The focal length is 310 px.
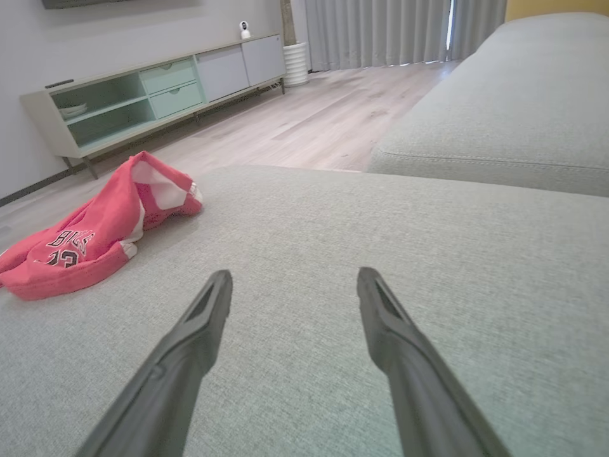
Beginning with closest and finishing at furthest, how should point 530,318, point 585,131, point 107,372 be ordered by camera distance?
point 530,318 < point 107,372 < point 585,131

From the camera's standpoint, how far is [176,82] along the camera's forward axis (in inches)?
83.70

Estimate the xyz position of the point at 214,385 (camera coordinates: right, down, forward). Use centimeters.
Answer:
(-5.1, 8.9, 16.7)

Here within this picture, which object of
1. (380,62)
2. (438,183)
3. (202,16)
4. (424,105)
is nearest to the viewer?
(438,183)

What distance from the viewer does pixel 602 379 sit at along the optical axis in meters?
0.13

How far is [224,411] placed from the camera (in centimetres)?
15.4

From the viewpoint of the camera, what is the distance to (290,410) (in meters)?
0.15

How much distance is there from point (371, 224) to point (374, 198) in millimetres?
56

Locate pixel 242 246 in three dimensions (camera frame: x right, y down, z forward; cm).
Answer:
(-5.6, 1.6, 27.9)

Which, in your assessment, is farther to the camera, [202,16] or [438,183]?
[202,16]

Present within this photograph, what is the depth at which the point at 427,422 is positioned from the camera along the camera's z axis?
0.06 m

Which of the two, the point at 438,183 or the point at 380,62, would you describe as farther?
the point at 380,62

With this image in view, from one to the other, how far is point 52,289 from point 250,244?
0.19m

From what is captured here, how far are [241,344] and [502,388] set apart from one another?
5.46 inches

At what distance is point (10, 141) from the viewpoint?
1.70 metres

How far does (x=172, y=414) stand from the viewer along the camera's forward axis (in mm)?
60

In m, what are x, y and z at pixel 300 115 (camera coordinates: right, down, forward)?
(-0.032, -0.792, 2.263)

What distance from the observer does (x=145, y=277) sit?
268 millimetres

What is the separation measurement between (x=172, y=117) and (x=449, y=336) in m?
2.34

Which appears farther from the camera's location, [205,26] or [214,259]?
[205,26]

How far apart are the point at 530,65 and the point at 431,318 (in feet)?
2.86

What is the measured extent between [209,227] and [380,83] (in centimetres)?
284.1

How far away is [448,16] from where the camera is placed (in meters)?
3.05
